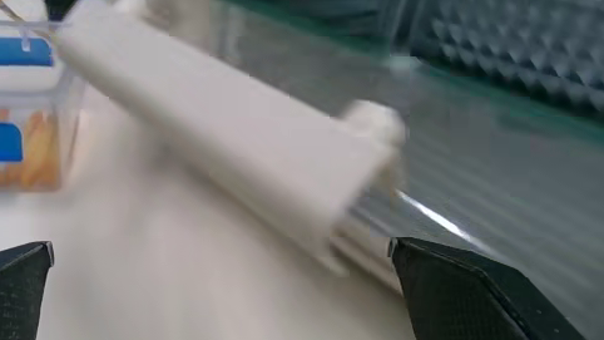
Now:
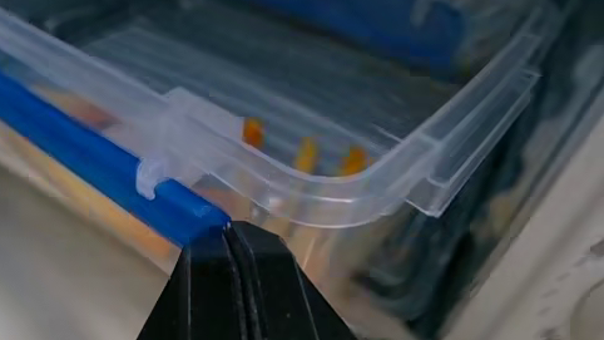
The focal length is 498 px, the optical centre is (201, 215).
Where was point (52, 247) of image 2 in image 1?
[275, 230]
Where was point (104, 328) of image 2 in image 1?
[319, 298]
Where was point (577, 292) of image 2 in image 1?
out of view
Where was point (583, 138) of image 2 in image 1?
out of view
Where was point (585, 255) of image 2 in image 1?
out of view
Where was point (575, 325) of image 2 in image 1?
out of view
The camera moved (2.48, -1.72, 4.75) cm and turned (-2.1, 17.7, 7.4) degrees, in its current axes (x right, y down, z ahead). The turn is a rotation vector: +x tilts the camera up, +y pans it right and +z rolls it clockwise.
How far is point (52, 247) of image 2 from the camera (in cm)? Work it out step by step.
Same point in image 1: (275, 230)
Lens distortion: small
Without the rotation = (275, 230) rotated by (2.1, -17.7, -7.4) degrees = (120, 212)
Parallax in x = 120 - 52 = 68 px
Pixels from centre = 120 - 201 = -81 px
Depth = (focal length * move right - pixels from centre * move ahead) / parallax = (498 * 2.48 - (-81) * 4.75) / 68 = (1235.04 - (-384.75)) / 68 = 1619.79 / 68 = 23.8 cm
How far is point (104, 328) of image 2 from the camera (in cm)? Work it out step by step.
Same point in image 1: (319, 298)
Lens distortion: small
Without the rotation = (319, 298) rotated by (2.1, -17.7, -7.4) degrees = (171, 272)
Parallax in x = 171 - 104 = 67 px
Pixels from centre = 171 - 201 = -30 px
Depth = (focal length * move right - pixels from centre * move ahead) / parallax = (498 * 2.48 - (-30) * 4.75) / 67 = (1235.04 - (-142.5)) / 67 = 1377.54 / 67 = 20.6 cm
